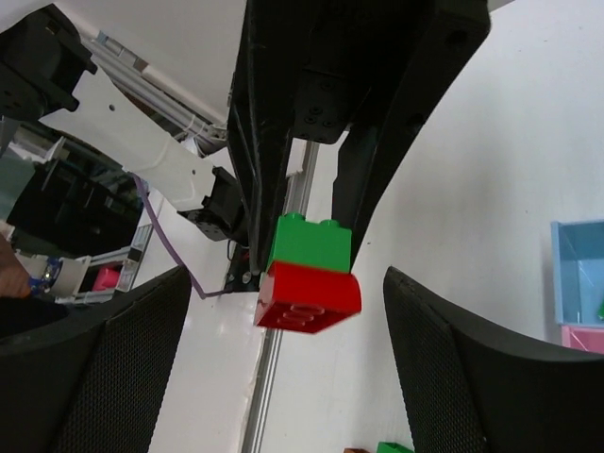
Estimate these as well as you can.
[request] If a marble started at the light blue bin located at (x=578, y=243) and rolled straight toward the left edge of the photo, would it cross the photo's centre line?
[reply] yes
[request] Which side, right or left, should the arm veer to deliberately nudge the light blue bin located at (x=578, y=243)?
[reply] right
